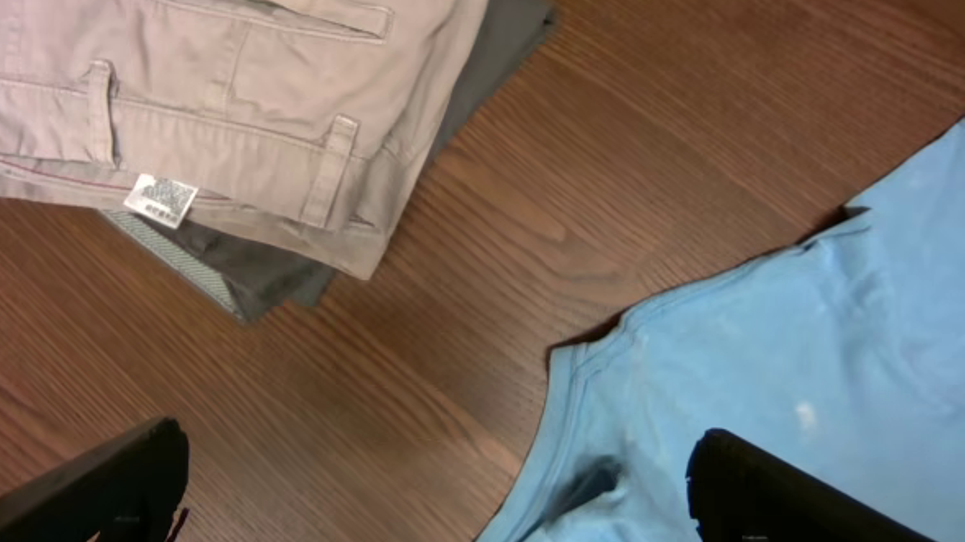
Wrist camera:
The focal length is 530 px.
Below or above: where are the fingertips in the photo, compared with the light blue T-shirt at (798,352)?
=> below
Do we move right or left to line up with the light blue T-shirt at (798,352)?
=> right
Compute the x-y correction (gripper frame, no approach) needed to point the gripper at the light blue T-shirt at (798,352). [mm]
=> right by 208 and down by 111
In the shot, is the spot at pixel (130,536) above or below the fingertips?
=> below
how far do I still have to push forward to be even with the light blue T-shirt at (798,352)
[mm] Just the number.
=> 183
